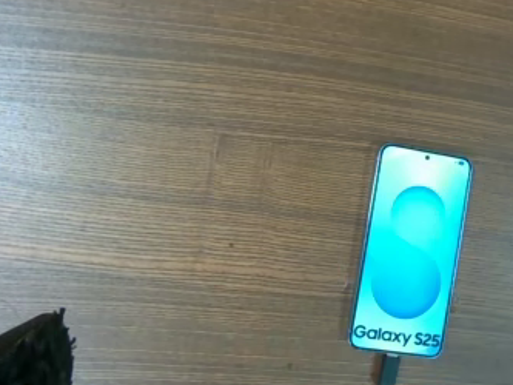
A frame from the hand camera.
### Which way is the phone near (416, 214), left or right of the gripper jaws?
Right for the phone near (416, 214).

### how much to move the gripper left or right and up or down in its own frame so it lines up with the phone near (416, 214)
Move 7.3 centimetres right and 11.3 centimetres down.

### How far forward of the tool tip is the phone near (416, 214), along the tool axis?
About 23.5 centimetres.

